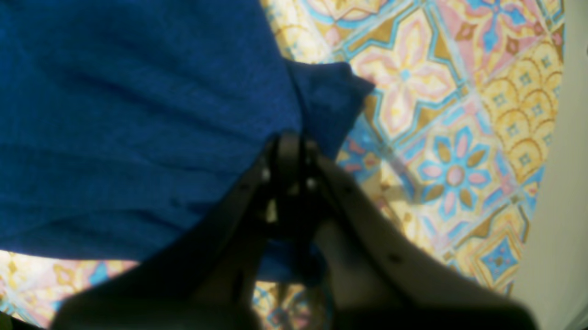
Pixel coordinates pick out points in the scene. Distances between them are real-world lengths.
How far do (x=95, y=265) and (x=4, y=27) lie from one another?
14.3 centimetres

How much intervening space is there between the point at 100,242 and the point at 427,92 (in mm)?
247

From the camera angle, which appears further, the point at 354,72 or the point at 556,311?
the point at 556,311

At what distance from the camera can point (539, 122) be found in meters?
0.212

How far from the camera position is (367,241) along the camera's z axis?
61 mm

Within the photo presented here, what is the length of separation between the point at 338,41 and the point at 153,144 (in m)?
0.140

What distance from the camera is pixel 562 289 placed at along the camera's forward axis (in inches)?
9.80

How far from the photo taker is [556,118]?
215mm

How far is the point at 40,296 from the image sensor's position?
6.51 inches

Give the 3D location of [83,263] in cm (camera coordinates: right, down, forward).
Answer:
(-13.3, 6.2, 15.7)

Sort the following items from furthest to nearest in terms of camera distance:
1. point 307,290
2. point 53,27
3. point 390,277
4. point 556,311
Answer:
1. point 556,311
2. point 307,290
3. point 53,27
4. point 390,277

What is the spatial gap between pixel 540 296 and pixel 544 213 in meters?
0.088

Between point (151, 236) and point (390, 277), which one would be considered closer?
point (390, 277)

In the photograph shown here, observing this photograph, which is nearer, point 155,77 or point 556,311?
point 155,77

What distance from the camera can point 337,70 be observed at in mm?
173

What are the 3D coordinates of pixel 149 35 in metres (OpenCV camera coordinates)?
(-0.085, -0.076, 0.146)

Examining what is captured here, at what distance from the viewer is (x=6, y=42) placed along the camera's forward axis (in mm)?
131

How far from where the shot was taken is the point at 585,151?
0.745 ft

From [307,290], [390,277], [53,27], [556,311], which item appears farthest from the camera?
[556,311]

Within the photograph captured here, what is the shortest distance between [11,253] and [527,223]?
0.392 m

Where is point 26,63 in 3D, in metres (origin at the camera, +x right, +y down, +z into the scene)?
(-0.149, -0.056, 0.136)

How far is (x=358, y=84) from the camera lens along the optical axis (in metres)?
0.178

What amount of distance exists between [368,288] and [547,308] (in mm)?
324
